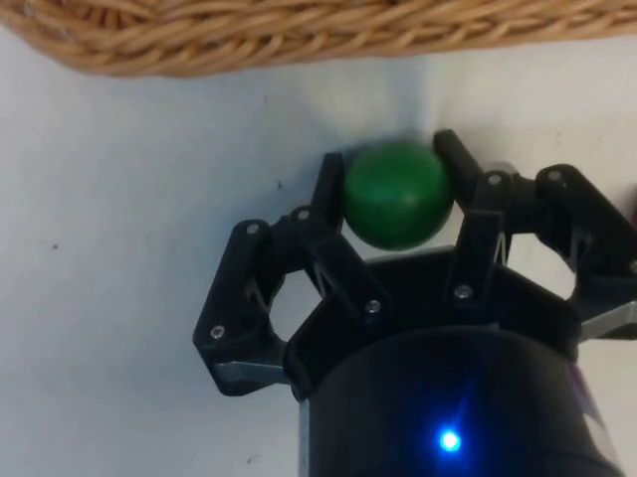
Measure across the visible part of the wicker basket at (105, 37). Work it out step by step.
True size ~ 14.3 cm
Edge pixels: (24, 38), (579, 38)
Apparent size = 579 - 24 = 555 px
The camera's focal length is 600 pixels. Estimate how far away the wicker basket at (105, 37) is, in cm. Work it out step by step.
Distance from the camera = focal length * true size / apparent size = 600 * 14.3 / 555 = 15.5 cm
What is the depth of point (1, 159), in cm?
25.9
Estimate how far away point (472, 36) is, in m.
0.16
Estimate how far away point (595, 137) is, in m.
0.26
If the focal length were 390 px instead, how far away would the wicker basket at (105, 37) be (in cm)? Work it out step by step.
Distance from the camera = focal length * true size / apparent size = 390 * 14.3 / 555 = 10.0 cm
